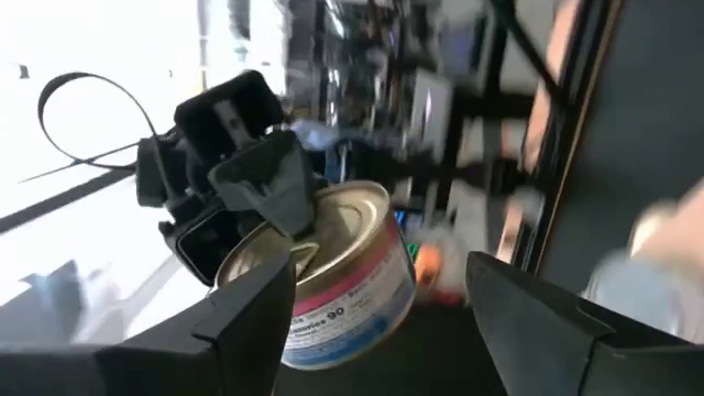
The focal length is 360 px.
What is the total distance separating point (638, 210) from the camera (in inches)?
19.53

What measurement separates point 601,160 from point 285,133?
1.917 feet

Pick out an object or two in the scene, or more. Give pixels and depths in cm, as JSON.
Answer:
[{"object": "tin", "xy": [341, 274], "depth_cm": 13.2}]

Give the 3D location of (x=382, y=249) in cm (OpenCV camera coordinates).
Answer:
(1.1, 1.9, 14.2)

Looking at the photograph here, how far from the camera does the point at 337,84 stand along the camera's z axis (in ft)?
12.129

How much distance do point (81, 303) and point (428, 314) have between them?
93.20 inches

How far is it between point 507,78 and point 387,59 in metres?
2.881

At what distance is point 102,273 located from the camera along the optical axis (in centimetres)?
259.7

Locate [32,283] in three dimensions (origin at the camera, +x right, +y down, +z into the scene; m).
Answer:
(-2.262, 0.570, 2.469)

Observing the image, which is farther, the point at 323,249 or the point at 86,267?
the point at 86,267

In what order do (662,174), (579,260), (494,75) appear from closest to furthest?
(662,174), (579,260), (494,75)

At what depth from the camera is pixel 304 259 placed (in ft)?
0.532

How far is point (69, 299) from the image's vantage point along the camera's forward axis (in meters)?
2.463

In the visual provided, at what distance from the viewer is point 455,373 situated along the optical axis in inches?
73.34

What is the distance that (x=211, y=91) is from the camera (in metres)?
0.207

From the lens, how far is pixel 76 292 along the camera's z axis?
2.496 m

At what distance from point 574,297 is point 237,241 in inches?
9.12
